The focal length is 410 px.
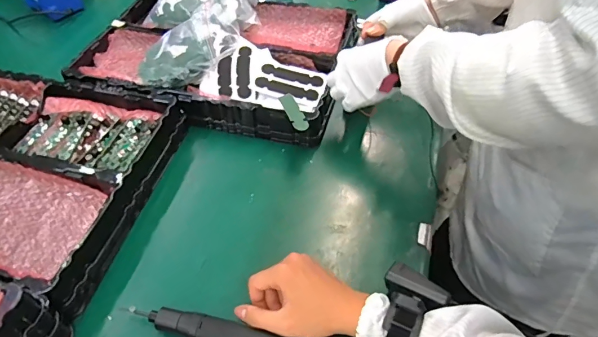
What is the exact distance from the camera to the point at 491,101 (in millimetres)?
415

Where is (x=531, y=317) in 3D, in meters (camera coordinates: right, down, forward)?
(0.371, 0.240, 0.675)

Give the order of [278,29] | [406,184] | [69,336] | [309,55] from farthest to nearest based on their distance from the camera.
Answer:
1. [278,29]
2. [309,55]
3. [406,184]
4. [69,336]

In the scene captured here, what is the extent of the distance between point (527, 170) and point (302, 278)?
0.317m

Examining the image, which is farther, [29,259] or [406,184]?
[406,184]

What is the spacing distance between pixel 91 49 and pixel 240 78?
0.304m

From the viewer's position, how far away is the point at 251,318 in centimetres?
43.8

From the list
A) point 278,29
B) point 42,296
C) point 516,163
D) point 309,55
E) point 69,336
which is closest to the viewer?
point 42,296

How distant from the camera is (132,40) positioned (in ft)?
2.629

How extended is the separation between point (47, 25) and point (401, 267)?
937 mm

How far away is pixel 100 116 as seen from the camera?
0.640m

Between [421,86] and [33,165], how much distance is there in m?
0.526

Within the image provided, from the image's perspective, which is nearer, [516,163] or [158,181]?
[516,163]

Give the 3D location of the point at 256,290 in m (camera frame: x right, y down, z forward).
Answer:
(-0.049, 0.140, 0.461)

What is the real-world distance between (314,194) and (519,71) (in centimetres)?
30.0

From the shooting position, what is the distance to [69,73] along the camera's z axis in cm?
69.4

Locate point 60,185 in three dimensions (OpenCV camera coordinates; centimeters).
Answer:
(-33.7, 2.5, 55.6)

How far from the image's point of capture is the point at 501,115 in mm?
422

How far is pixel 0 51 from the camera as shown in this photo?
0.879 meters

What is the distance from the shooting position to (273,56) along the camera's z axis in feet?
2.415

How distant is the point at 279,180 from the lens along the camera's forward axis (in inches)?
24.12

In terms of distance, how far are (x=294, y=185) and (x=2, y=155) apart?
418mm

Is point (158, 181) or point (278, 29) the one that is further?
point (278, 29)
